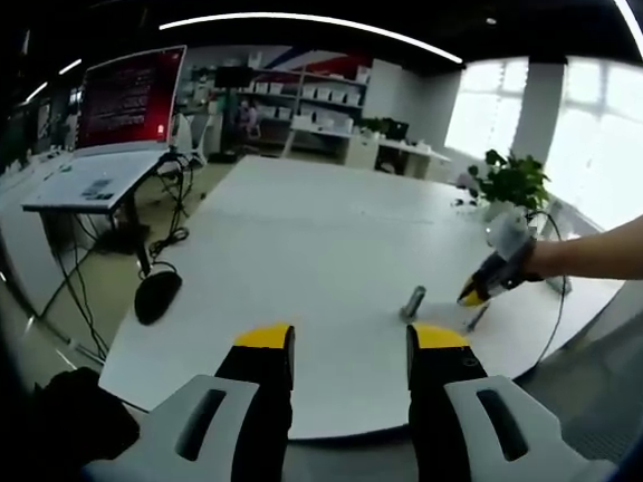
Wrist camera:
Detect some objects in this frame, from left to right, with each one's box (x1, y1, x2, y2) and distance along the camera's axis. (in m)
white desk: [99, 157, 621, 438]; 0.520 m
computer monitor: [214, 66, 253, 88]; 3.474 m
shelving unit: [240, 66, 368, 151]; 4.585 m
white desk: [281, 122, 451, 183]; 3.940 m
green potted plant: [358, 117, 393, 134]; 3.865 m
computer monitor: [385, 119, 410, 141]; 4.146 m
silver metal cylinder: [400, 286, 426, 321]; 0.372 m
green potted plant: [468, 150, 549, 221]; 0.874 m

